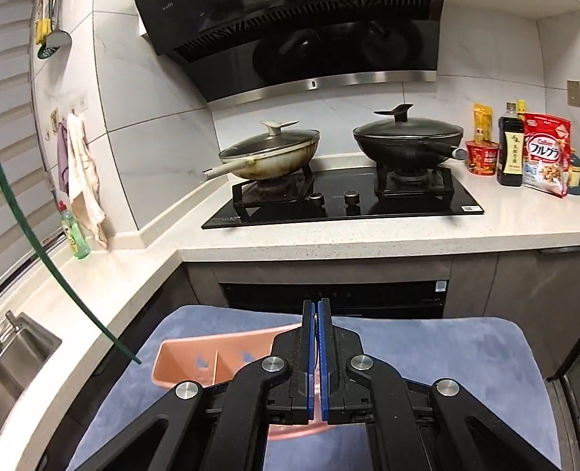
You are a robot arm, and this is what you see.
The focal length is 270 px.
The blue-grey mat located at 469,369 vs the counter located at 403,234, which is nearer the lens?
Answer: Looks like the blue-grey mat.
In this picture, how far from the camera is the surface at 328,396, in cm?
Answer: It's about 6.8cm away.
closer one? the surface at 163,259 / the surface at 188,373
Answer: The surface at 188,373 is nearer.
What distance separates the surface at 492,376 from the camera, in cm?
Answer: Looks like 27.0cm.
The surface at 328,437 vs the surface at 283,93: is the first one farther from the camera?
Answer: nope
How far is the surface at 86,226 from where the picture was taken, in cm?
Answer: Around 72.1cm.
Q: distance between the blue-grey mat located at 469,369 and the counter located at 403,234, in cm?
Answer: ~31.3cm
Now find how far the surface at 86,226 is from the surface at 283,93. Give it in cm.
Answer: About 83.6cm, straight-line.
